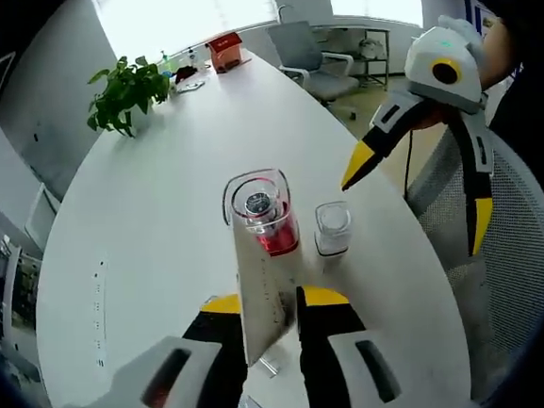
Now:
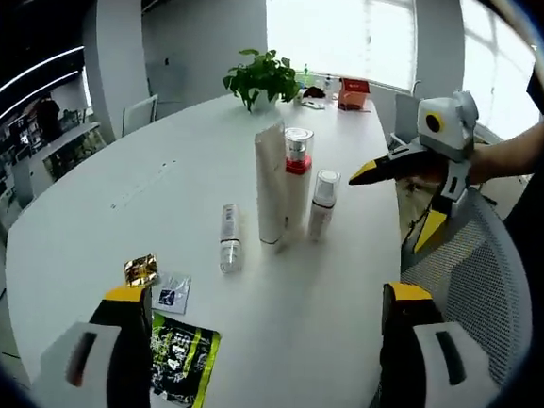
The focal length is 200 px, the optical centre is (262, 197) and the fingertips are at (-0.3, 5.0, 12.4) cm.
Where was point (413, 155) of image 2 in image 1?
[409, 112]
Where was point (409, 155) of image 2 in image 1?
[405, 114]
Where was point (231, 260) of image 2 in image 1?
[272, 369]
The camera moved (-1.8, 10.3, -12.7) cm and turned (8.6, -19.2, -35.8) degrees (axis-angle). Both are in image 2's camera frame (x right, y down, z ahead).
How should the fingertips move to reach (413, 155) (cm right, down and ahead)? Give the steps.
Match in image 1: (409, 112)
Lens distortion: too large to triangulate
Depth by eye ≈ 20.6 cm
Right of the camera ≈ 20.1 cm
Down from the camera ≈ -5.7 cm
From the fingertips = (right, down, depth) − fingertips = (20.1, -5.7, 20.6) − (-0.3, 5.0, 12.4) = (20.4, -10.7, 8.2) cm
If I closed now, would that point be between the fingertips? no
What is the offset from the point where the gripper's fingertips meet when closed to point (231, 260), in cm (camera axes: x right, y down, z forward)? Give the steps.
Match in image 1: (272, 369)
Lens distortion: too large to triangulate
Depth by eye ≈ 26.1 cm
Right of the camera ≈ -4.3 cm
Down from the camera ≈ 8.6 cm
From the fingertips = (right, down, depth) − fingertips = (-4.3, 8.6, 26.1) − (-0.3, 5.0, 12.4) = (-4.0, 3.6, 13.7) cm
If I closed now, would that point be between the fingertips? no
